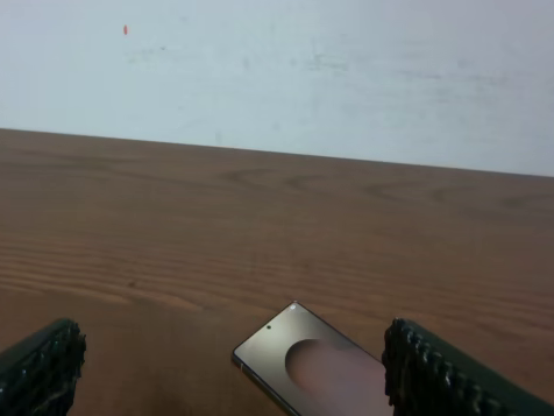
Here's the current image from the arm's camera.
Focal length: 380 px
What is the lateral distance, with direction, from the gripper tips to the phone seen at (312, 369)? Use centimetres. 5.4 right
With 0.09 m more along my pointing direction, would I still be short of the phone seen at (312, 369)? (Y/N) Y.
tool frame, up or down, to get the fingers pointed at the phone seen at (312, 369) down
